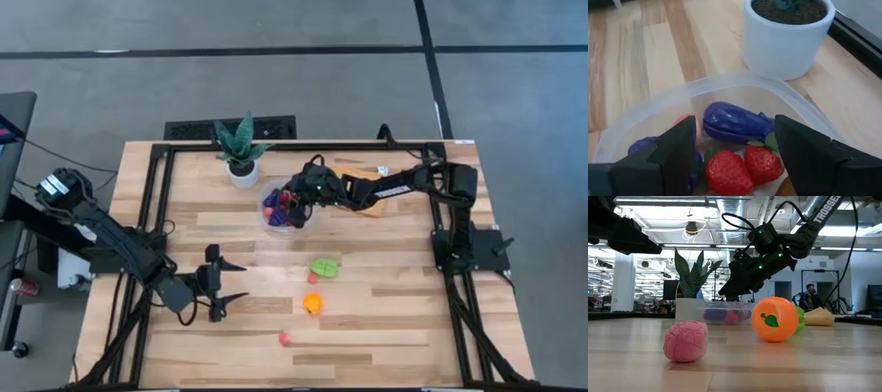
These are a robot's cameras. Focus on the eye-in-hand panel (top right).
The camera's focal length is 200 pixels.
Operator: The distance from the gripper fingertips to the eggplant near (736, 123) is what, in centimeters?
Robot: 5.2 cm
